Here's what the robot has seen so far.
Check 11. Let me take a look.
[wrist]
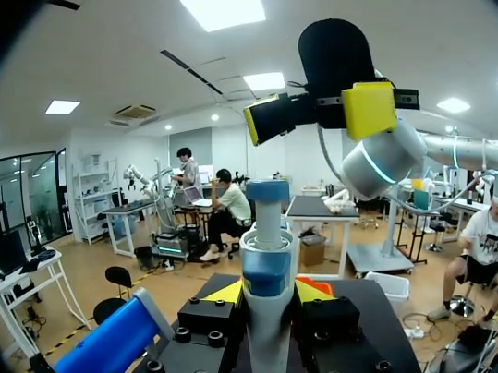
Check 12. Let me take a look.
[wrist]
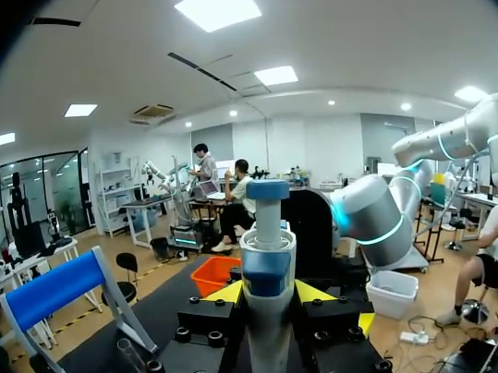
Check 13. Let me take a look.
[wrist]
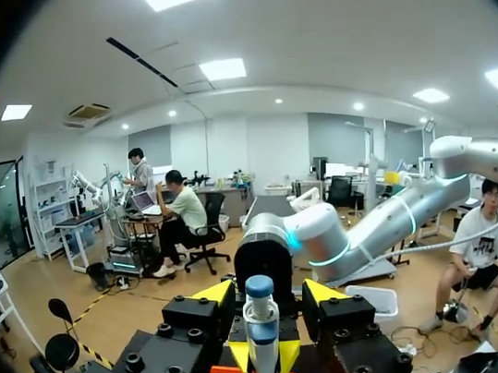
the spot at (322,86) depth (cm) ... 304
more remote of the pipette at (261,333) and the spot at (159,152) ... spot at (159,152)
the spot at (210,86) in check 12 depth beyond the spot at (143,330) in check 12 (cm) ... 276
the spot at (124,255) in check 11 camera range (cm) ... 263
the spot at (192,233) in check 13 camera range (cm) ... 206
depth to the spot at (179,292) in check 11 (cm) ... 176
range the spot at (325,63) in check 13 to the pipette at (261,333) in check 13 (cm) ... 299
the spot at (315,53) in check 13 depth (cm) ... 197
